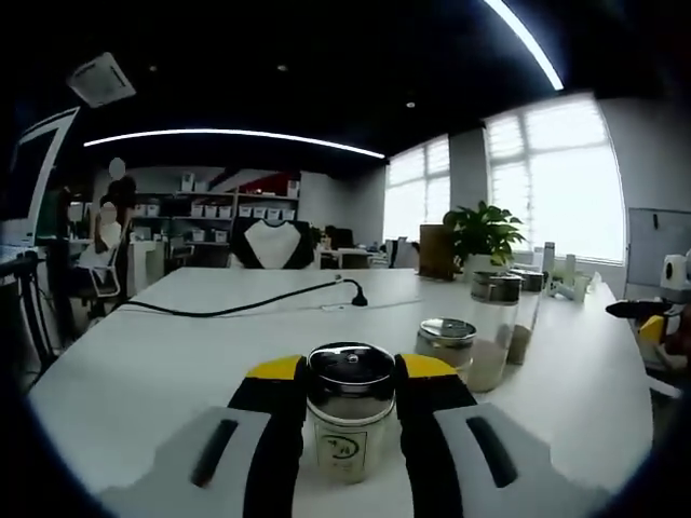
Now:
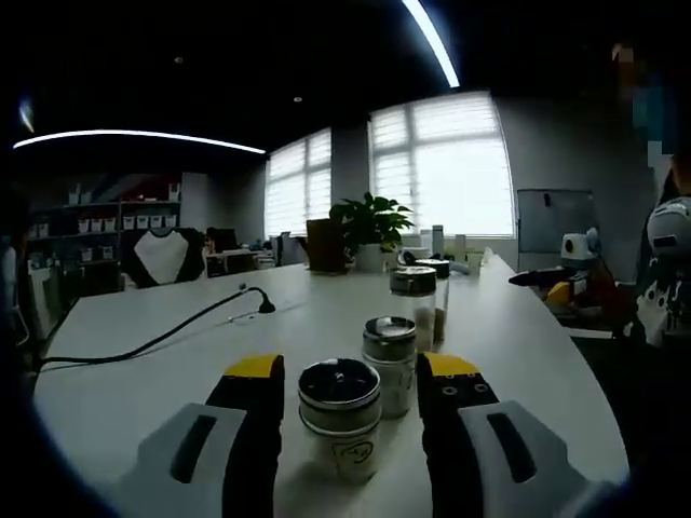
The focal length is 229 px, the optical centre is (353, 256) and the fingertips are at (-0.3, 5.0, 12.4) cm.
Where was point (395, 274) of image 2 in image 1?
[477, 277]
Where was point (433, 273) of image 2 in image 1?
[517, 281]
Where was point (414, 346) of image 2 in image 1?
[469, 356]
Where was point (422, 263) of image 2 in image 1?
[516, 272]
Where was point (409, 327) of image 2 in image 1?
[467, 332]
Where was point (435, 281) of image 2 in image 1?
[519, 290]
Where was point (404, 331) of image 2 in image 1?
[460, 336]
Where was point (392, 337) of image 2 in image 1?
[445, 339]
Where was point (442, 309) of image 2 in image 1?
[527, 328]
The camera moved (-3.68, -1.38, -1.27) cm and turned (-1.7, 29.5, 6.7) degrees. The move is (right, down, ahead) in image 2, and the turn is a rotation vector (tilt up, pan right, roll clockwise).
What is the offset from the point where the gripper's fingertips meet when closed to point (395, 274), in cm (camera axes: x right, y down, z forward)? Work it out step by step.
Match in image 1: (477, 277)
Lens distortion: too large to triangulate
Depth by eye ~ 24.7 cm
Right of the camera = (x - centre x) * depth / focal length = (395 - 353) * 24.7 / 229 = 4.5 cm
Down from the camera = (y - centre y) * depth / focal length = (274 - 256) * 24.7 / 229 = 1.9 cm
Offset = (right, down, depth) - fingertips = (4.5, 1.9, 24.7) - (-0.3, 5.0, 12.4) = (4.8, -3.1, 12.3) cm
Would closing now pinch that exact spot? no
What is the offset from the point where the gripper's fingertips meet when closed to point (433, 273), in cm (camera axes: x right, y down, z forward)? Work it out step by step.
Match in image 1: (517, 281)
Lens distortion: too large to triangulate
Depth by eye ~ 24.0 cm
Right of the camera ~ 8.8 cm
Down from the camera ~ 1.9 cm
Offset = (right, down, depth) - fingertips = (8.8, 1.9, 24.0) - (-0.3, 5.0, 12.4) = (9.1, -3.1, 11.6) cm
Would closing now pinch that exact spot? no
